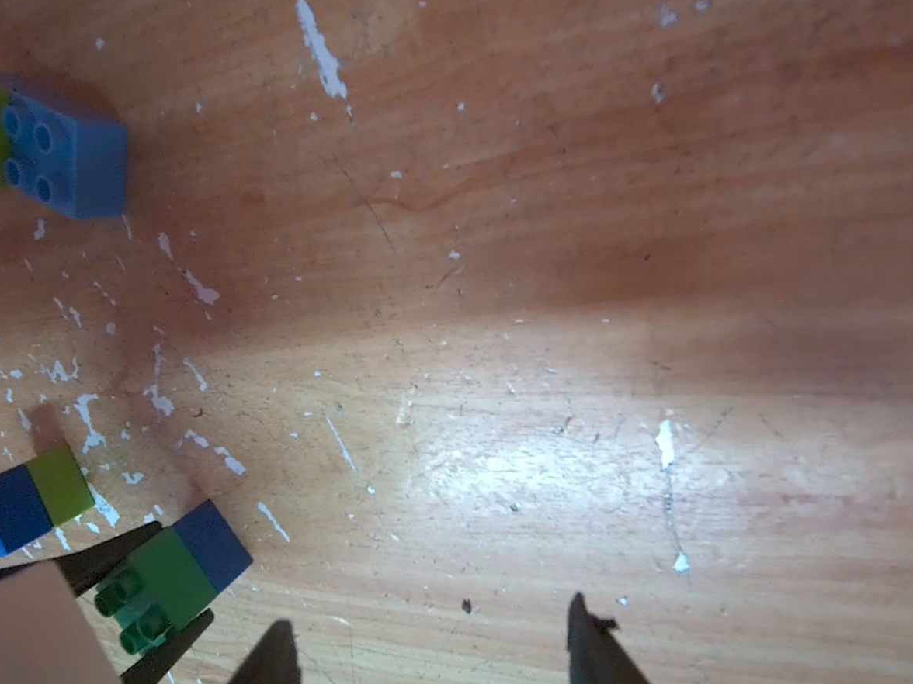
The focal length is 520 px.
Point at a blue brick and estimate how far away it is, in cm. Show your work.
Location: (204, 531)
Endpoints: (190, 512), (236, 578)
Apparent span = √((236 − 190)² + (578 − 512)²) = 80 px
Physical span ≈ 3.5 cm
Depth = focal length × physical span / apparent span = 520 × 3.5 / 80 = 22.8 cm
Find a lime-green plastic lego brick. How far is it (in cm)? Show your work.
Location: (54, 470)
Endpoints: (46, 452), (75, 517)
Apparent span = √((75 − 46)² + (517 − 452)²) = 71 px
Physical span ≈ 3.5 cm
Depth = focal length × physical span / apparent span = 520 × 3.5 / 71 = 25.6 cm
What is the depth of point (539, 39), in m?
0.133
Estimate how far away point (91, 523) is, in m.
0.292
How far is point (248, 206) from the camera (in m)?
0.188
